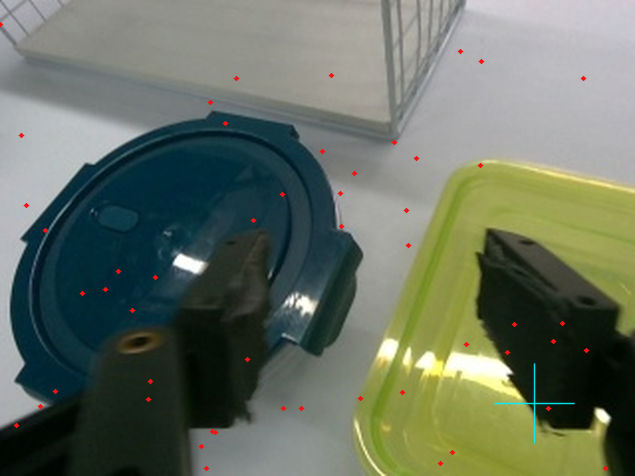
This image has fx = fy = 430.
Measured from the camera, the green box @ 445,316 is 0.22 m away.
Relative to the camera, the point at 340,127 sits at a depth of 0.30 m.
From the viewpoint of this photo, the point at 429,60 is 0.31 m away.
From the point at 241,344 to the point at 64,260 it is 0.17 m.
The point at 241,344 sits 0.08 m from the camera.
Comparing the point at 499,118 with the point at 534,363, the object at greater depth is the point at 499,118.
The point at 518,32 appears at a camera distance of 0.32 m.
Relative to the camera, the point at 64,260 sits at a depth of 0.20 m.
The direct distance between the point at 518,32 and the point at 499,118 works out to 0.09 m.
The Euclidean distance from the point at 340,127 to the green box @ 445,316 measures 0.15 m.
